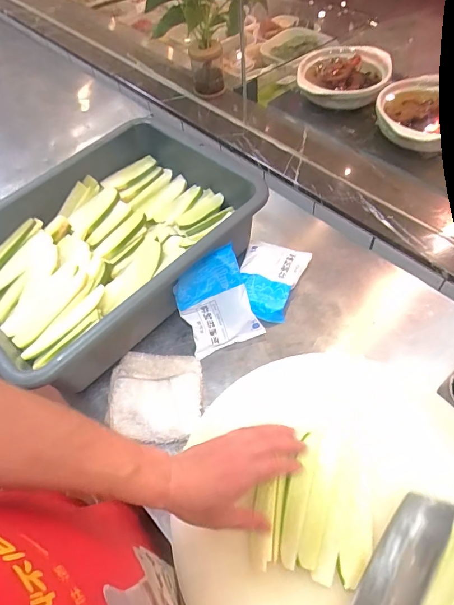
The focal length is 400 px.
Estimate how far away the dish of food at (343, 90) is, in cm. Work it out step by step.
Endpoints: (296, 77), (391, 77)
Physical span ~ 26.1 cm
Span in the image = 391 - 296 = 95 px
Distance = focal length * physical span / span in the image = 400 * 26.1 / 95 = 109.9 cm
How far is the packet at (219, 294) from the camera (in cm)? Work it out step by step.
Endpoints: (209, 253), (244, 341)
Physical span ~ 16.1 cm
Span in the image = sqrt((244 - 209)**2 + (341 - 253)**2) = 95 px
Distance = focal length * physical span / span in the image = 400 * 16.1 / 95 = 67.8 cm
